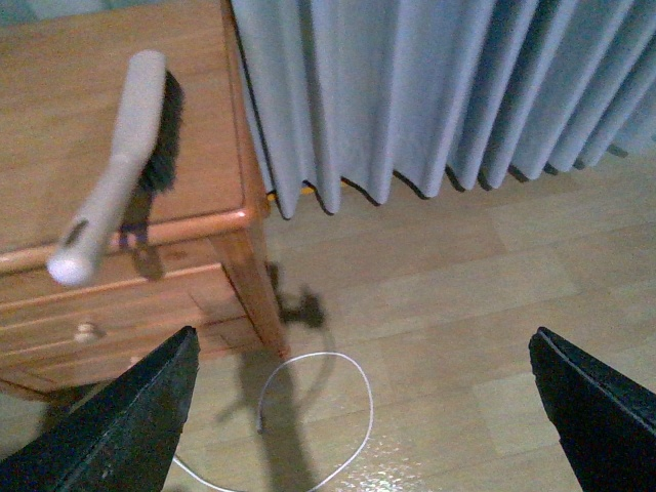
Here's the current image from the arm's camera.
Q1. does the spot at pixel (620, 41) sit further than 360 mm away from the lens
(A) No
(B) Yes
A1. (B) Yes

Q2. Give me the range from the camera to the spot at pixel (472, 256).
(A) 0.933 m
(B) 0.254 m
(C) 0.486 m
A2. (A) 0.933 m

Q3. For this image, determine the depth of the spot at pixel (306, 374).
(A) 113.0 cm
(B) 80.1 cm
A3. (B) 80.1 cm

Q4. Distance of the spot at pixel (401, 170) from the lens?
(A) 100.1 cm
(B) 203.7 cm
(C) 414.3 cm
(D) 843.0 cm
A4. (A) 100.1 cm

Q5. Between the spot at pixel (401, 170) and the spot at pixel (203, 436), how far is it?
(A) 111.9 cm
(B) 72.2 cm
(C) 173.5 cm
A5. (B) 72.2 cm

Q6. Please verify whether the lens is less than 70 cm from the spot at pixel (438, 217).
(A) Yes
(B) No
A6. (B) No

